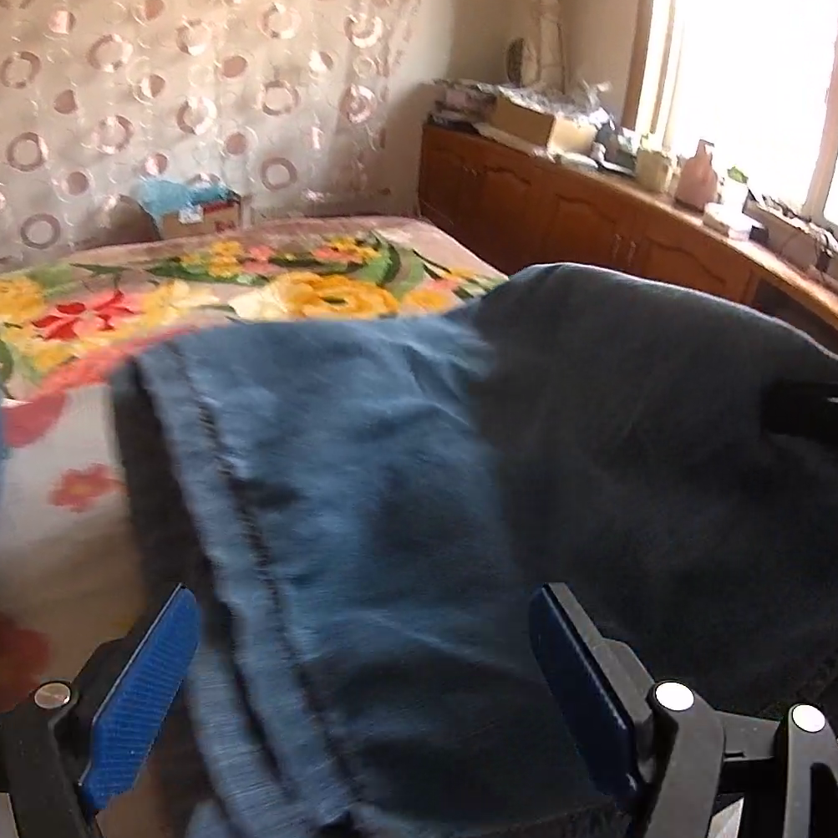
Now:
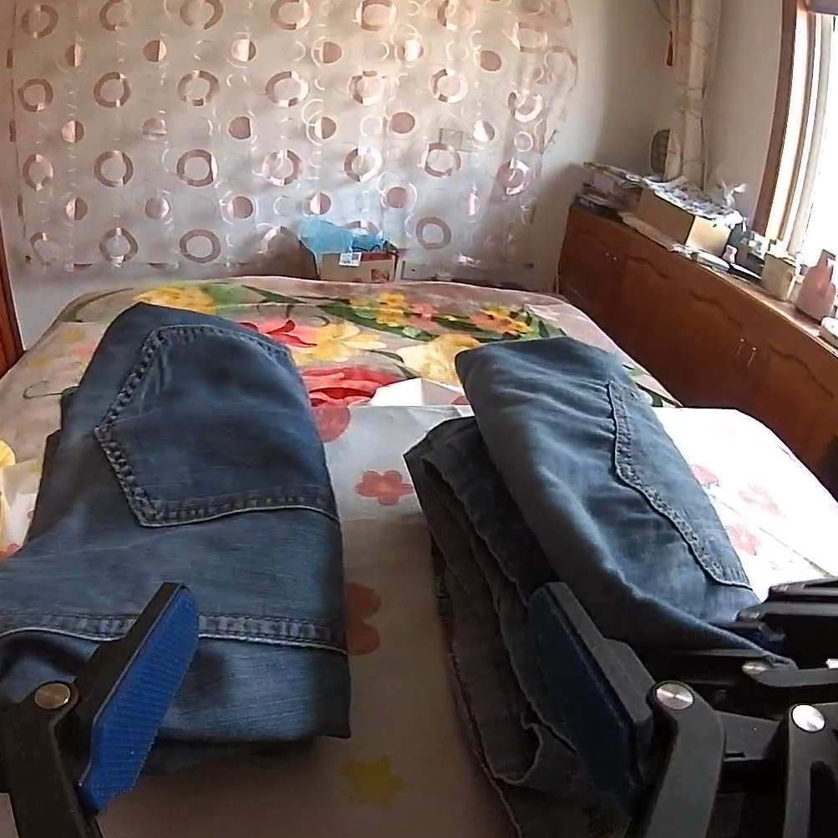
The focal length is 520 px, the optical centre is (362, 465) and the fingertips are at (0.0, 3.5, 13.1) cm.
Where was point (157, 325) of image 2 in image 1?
out of view
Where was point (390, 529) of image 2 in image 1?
[79, 546]
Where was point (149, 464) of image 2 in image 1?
out of view
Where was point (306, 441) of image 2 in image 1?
out of view
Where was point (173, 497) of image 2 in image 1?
out of view
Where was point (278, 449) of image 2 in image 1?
out of view
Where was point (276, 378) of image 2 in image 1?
out of view
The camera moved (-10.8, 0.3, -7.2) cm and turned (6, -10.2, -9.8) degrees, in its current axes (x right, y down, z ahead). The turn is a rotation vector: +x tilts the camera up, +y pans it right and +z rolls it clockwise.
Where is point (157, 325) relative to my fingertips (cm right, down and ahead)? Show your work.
Same point in image 1: out of view, so can't triangulate
Estimated depth ≈ 29.4 cm
Right of the camera ≈ -12.6 cm
Down from the camera ≈ -8.7 cm
From the fingertips = (right, down, depth) - fingertips = (-12.6, -8.7, 29.4) - (0.0, 3.5, 13.1) = (-12.6, -12.2, 16.3) cm
If I closed now, would that point be between the fingertips? no
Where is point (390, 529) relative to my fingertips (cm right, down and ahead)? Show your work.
Same point in image 1: (79, 546)
Lens distortion: too large to triangulate
Estimated depth ≈ 27.8 cm
Right of the camera = (x - centre x) * depth / focal length = (390 - 362) * 27.8 / 520 = 1.5 cm
Down from the camera = (y - centre y) * depth / focal length = (529 - 465) * 27.8 / 520 = 3.4 cm
From the fingertips = (right, down, depth) - fingertips = (1.5, 3.4, 27.8) - (0.0, 3.5, 13.1) = (1.5, -0.1, 14.7) cm
If I closed now, would that point be between the fingertips? no
